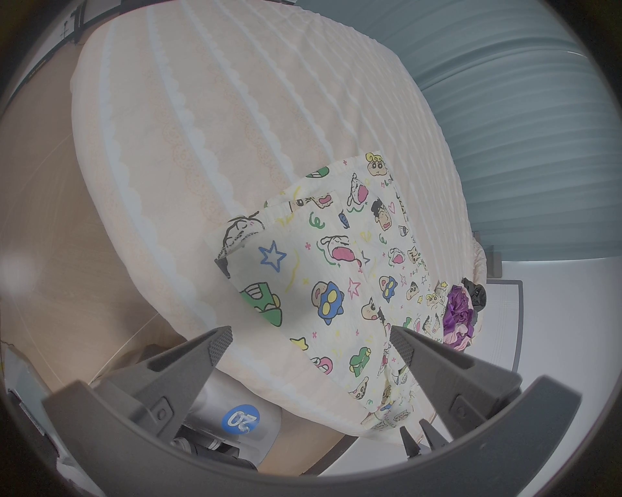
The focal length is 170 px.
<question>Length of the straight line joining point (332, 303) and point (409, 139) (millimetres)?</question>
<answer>Roughly 500 mm</answer>
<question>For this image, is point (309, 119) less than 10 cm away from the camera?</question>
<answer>No</answer>
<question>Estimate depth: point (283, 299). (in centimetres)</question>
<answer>Roughly 15.2 cm</answer>
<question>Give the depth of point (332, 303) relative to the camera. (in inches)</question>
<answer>Roughly 7.3 in</answer>
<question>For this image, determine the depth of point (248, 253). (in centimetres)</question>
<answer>Roughly 13.1 cm</answer>
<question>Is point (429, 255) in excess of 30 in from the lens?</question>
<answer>No</answer>
